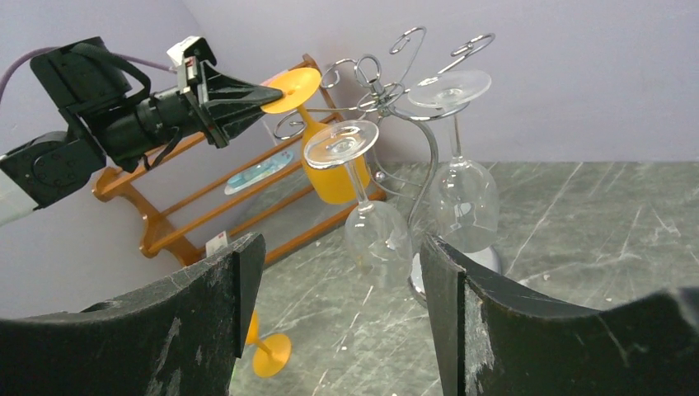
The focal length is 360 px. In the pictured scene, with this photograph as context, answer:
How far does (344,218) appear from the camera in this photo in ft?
2.504

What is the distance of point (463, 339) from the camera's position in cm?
8.9

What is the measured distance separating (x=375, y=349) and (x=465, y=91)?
396 millimetres

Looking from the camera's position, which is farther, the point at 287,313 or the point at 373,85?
the point at 287,313

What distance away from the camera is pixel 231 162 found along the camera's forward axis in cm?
97.0

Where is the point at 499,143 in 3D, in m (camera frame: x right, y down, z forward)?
(0.281, -0.102, 0.697)

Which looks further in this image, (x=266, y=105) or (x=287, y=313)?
(x=287, y=313)

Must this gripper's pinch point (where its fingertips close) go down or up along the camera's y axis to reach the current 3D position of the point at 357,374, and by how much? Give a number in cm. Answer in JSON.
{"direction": "down", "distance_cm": 23.7}

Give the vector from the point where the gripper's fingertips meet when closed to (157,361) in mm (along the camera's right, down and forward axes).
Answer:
(-33, 13, -80)

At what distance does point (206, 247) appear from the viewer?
840 mm

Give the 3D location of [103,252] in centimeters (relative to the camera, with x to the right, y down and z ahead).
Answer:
(-53.7, 11.8, 75.3)

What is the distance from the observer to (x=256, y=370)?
589 millimetres

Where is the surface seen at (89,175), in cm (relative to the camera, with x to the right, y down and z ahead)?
(-28.8, -2.3, 38.2)

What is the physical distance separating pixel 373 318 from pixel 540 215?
12.54 inches

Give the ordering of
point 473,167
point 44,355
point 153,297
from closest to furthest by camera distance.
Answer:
point 44,355 → point 153,297 → point 473,167

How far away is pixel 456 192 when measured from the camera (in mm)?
357

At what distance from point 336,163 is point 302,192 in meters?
0.620

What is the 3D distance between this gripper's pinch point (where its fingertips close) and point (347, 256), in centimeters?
55.9

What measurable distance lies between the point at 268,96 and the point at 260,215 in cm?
56.2

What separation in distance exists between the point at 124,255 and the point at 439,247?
0.864m

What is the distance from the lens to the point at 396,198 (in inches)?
30.30

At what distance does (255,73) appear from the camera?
91.2 centimetres

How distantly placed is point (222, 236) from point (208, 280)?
2.660 feet

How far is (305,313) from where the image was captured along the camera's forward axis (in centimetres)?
63.7

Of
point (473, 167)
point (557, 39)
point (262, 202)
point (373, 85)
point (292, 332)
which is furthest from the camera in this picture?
point (262, 202)

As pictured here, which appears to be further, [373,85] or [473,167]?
[373,85]

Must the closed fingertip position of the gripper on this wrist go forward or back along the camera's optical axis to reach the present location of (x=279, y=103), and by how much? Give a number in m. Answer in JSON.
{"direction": "forward", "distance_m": 0.238}
